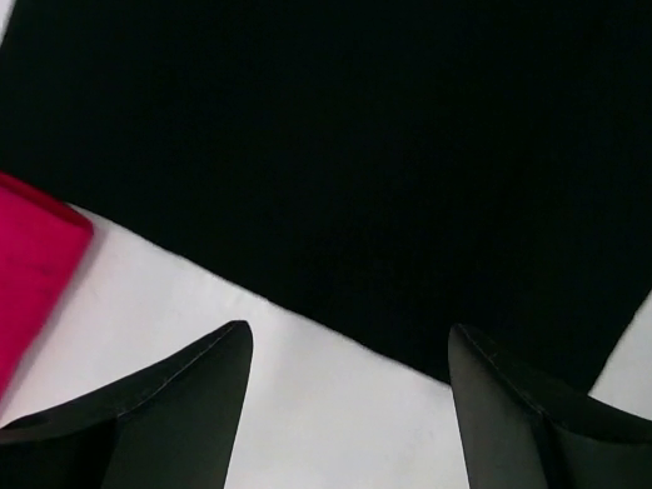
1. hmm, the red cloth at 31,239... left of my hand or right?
Left
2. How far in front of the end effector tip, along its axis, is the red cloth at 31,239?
Around 10.6 centimetres
